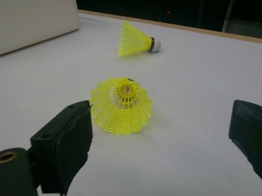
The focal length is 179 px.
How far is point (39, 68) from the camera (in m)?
0.307
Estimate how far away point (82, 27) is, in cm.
48.2
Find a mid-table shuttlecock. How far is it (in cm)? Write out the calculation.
Pixel: (136, 39)
Edge pixels: (120, 38), (159, 41)
Apparent span = sqrt((159 - 120)^2 + (41 - 38)^2) = 39 px
Physical span: about 7.5 cm
Depth = focal length * physical span / apparent span = 179 * 7.5 / 39 = 34.4 cm
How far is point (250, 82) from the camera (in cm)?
26.8
